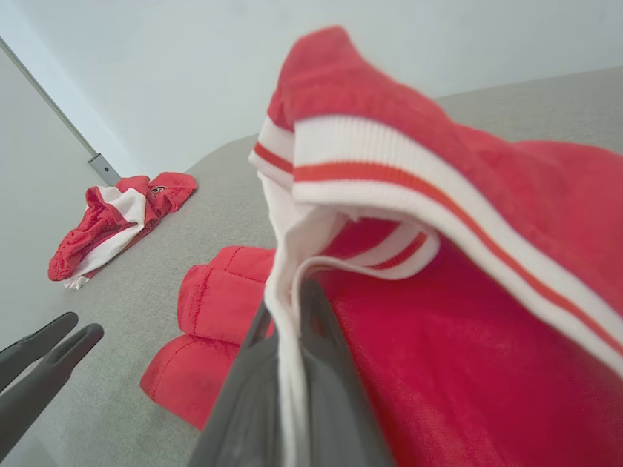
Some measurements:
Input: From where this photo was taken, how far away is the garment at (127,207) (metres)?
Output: Estimated at 0.437m.
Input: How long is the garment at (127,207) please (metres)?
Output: About 0.203m.
